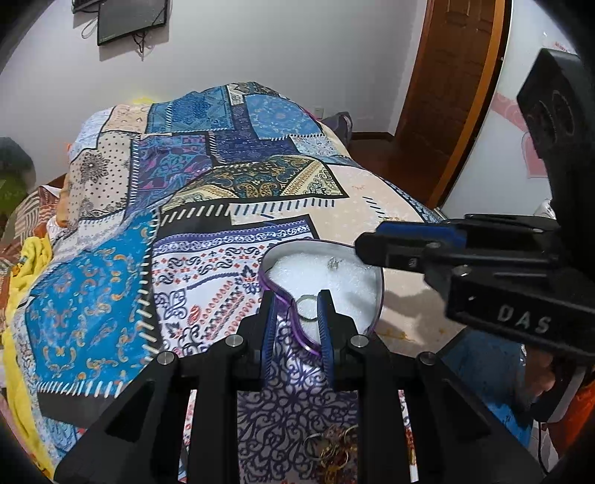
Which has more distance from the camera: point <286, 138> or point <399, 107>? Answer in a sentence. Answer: In terms of distance to the camera, between point <399, 107> and point <286, 138> the larger belongs to point <399, 107>.
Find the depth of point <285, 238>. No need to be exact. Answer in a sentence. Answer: Seen from the camera, point <285, 238> lies at a depth of 23 centimeters.
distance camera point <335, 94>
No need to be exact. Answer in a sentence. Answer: Relative to the camera, point <335, 94> sits at a depth of 146 centimeters.
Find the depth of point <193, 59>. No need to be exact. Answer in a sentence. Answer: In this image, the depth of point <193, 59> is roughly 87 centimeters.
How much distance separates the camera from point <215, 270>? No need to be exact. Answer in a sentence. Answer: Judging by eye, point <215, 270> is 19 centimeters from the camera.
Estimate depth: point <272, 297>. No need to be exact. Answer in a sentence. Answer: The estimated depth of point <272, 297> from the camera is 11 centimeters.
